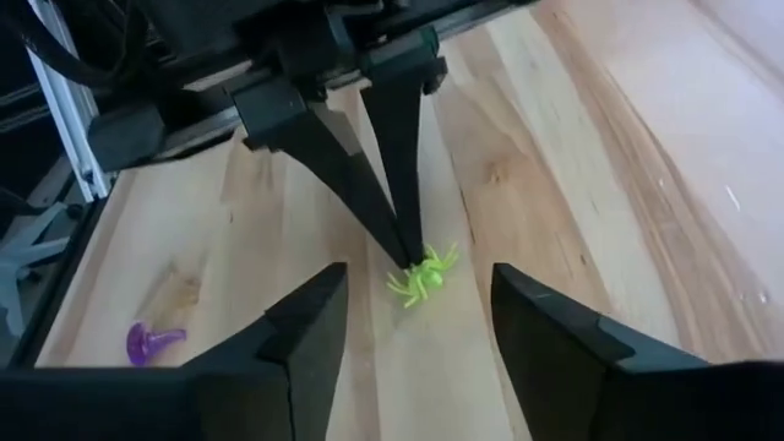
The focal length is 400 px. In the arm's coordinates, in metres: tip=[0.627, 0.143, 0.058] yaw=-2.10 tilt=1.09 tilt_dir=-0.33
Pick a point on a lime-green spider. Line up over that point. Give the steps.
Lime-green spider: pixel (425, 273)
Where the gripper would land: (463, 348)
Error right in the image: about -0.012 m
Error up in the image: about 0.032 m
Image right, in the arm's axes = (cos(yaw), sin(yaw)) = (cos(-2.10), sin(-2.10)) = (-0.505, -0.863)
Image up, in the arm's axes = (-sin(yaw), cos(yaw)) = (0.863, -0.505)
Move = error right * image right + error up * image up = -0.012 * (-0.505, -0.863) + 0.032 * (0.863, -0.505) = (0.034, -0.006) m
Target = tip + move = (0.627, 0.143) + (0.034, -0.006) = (0.661, 0.137) m
Length of the move = sqrt(0.034^2 + (-0.006)^2) = 0.035 m
Already lined up (within 0.02 m)? 0.035 >= 0.02, so no
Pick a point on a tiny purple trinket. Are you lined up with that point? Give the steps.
Tiny purple trinket: pixel (145, 343)
Where the gripper would land: (463, 348)
Error right in the image: about -0.144 m
Error up in the image: about 0.017 m
Image right, in the arm's axes = (cos(yaw), sin(yaw)) = (cos(-2.10), sin(-2.10)) = (-0.505, -0.863)
Image up, in the arm's axes = (-sin(yaw), cos(yaw)) = (0.863, -0.505)
Move = error right * image right + error up * image up = -0.144 * (-0.505, -0.863) + 0.017 * (0.863, -0.505) = (0.087, 0.116) m
Target = tip + move = (0.627, 0.143) + (0.087, 0.116) = (0.714, 0.259) m
Length of the move = sqrt(0.087^2 + 0.116^2) = 0.145 m
Lined up (within 0.02 m)? 0.145 >= 0.02, so no
